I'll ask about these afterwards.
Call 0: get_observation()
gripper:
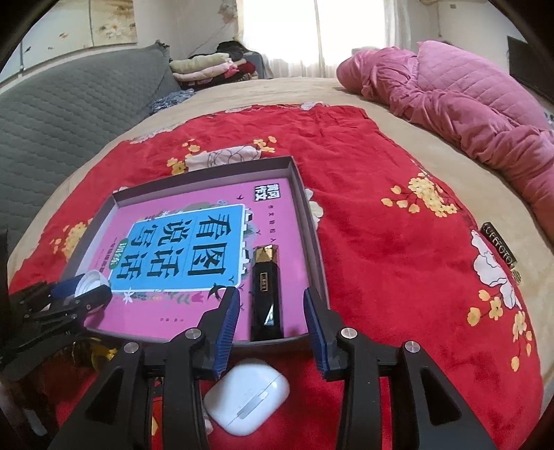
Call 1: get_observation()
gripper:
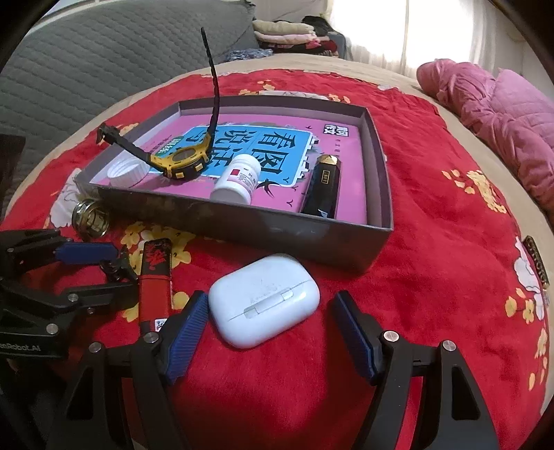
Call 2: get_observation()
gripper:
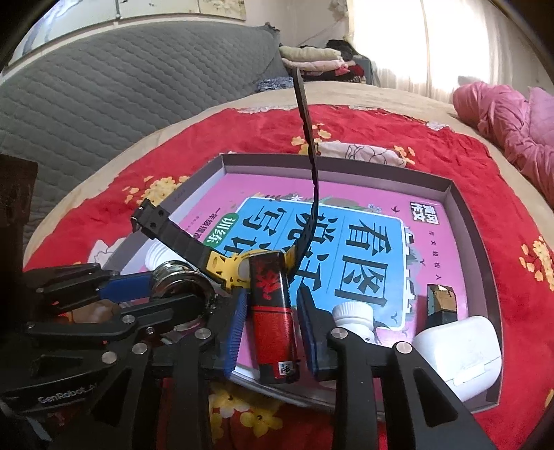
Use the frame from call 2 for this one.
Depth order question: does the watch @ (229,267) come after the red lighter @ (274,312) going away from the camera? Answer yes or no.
yes
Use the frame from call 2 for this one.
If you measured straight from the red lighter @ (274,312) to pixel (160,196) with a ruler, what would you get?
25.7 cm
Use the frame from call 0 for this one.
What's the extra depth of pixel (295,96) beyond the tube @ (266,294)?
60.5 cm
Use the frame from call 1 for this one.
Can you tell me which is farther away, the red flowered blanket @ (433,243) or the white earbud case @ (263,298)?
the red flowered blanket
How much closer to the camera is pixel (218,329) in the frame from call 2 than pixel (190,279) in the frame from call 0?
10.4 cm
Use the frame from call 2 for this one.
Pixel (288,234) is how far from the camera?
18.5 cm
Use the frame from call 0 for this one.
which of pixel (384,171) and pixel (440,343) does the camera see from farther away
pixel (384,171)
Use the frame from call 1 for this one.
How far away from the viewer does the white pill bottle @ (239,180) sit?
13.0 cm
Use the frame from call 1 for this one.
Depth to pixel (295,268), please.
11.7 cm
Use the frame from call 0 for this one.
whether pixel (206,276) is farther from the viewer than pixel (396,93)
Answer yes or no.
no
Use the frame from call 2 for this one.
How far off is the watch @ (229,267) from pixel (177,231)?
4.3 cm
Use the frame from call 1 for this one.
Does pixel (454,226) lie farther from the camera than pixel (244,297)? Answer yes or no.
yes
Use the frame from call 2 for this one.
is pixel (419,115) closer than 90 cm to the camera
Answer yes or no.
yes
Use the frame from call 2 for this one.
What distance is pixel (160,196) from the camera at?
27.9 cm
